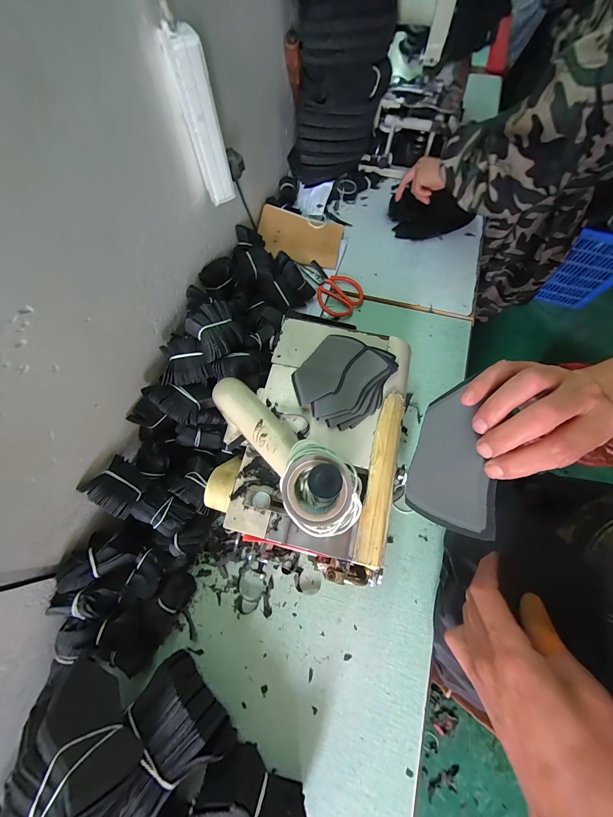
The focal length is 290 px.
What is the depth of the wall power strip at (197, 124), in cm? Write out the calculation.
Edges: (175, 24), (229, 201)
Actual span ≈ 25.5 cm
Apparent span = √((229 − 175)² + (201 − 24)²) = 185 px
Distance = focal length × actual span ÷ apparent span = 290 × 25.5 ÷ 185 = 40.0 cm
